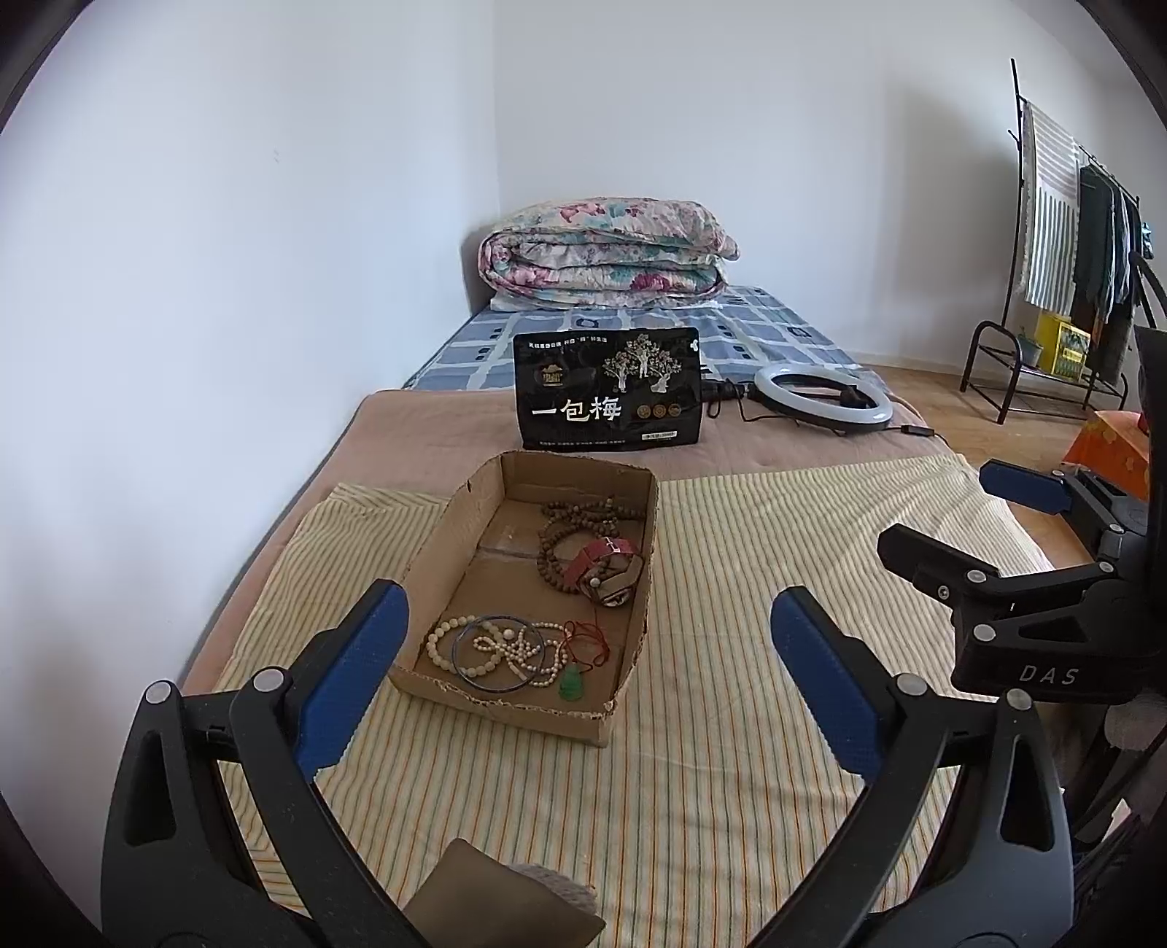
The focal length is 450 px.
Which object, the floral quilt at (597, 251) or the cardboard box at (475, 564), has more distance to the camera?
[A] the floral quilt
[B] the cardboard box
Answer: A
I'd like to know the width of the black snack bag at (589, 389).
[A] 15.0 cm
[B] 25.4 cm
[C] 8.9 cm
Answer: A
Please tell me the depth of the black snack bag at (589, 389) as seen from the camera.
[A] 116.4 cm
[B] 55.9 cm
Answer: B
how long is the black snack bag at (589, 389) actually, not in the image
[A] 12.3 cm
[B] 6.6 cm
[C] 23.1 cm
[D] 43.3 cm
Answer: C
